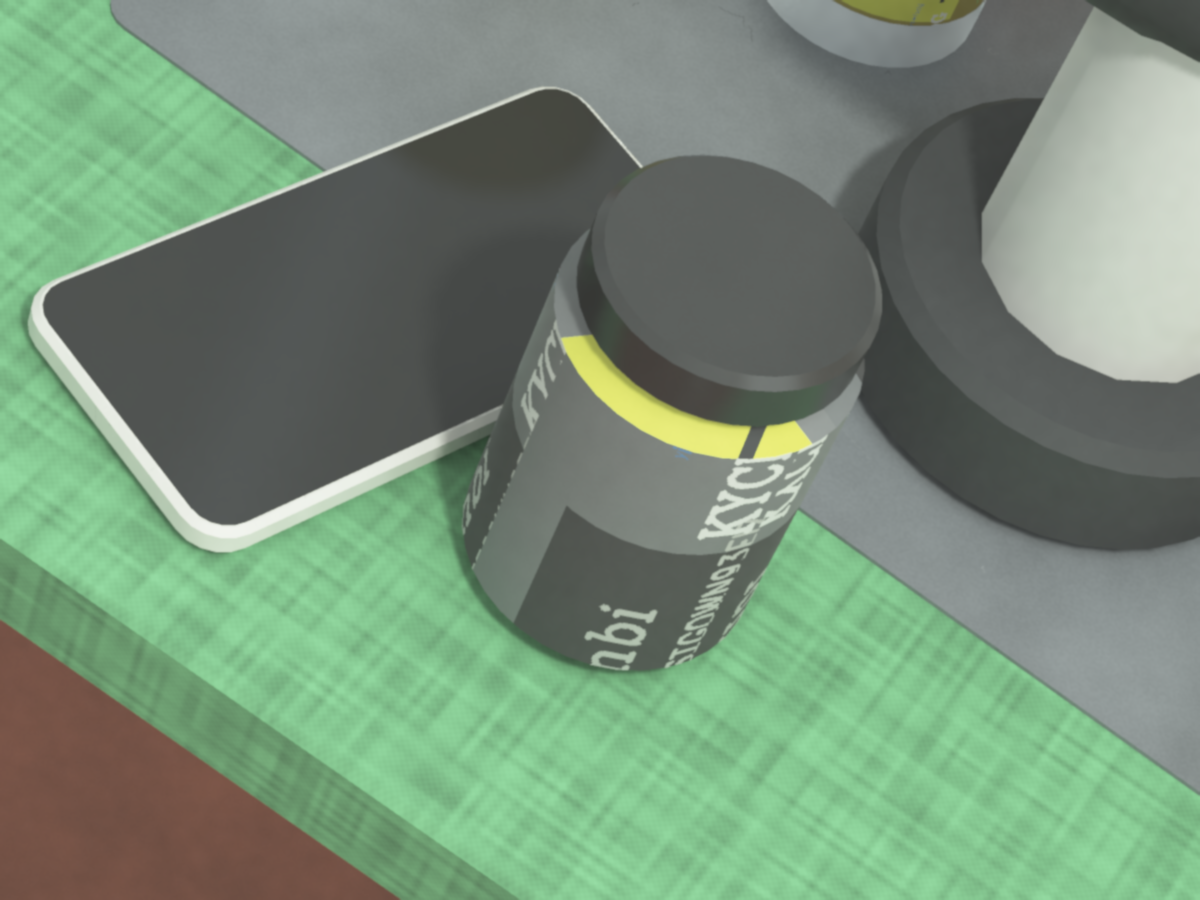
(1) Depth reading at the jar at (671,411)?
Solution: That's 27.9 in.
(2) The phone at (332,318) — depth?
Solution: Roughly 31.4 in.
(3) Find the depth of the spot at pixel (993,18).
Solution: Around 36.4 in.
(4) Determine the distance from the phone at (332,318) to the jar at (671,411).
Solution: Close to 4.6 in.
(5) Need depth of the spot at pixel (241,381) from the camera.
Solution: Roughly 30.7 in.
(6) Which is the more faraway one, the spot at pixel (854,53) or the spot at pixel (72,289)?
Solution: My answer is the spot at pixel (854,53).
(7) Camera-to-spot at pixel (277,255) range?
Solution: The camera is 31.6 in from the spot at pixel (277,255).
